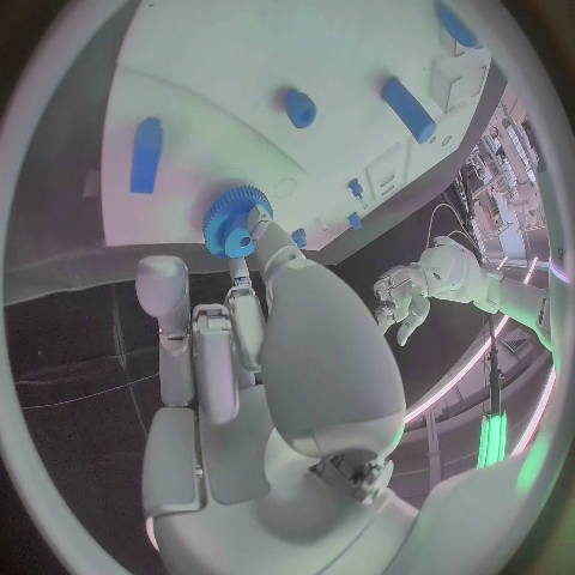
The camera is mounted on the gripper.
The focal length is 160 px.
Give the depth of the point at column 158, row 194 relative to the camera.
(a) 37 centimeters
(b) 4 centimeters
(c) 18 centimeters
(d) 9 centimeters
Answer: d
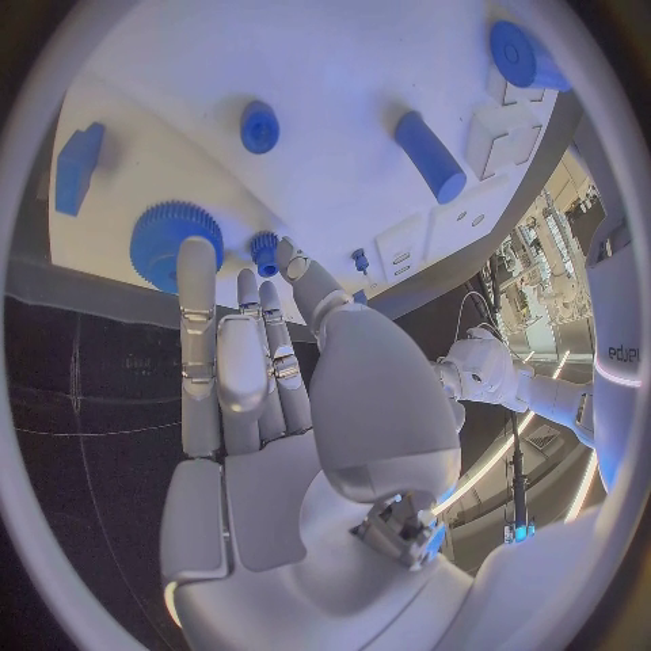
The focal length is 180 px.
Give the depth of the point at column 419, row 281 relative to the camera.
(a) 35 centimeters
(b) 19 centimeters
Answer: a
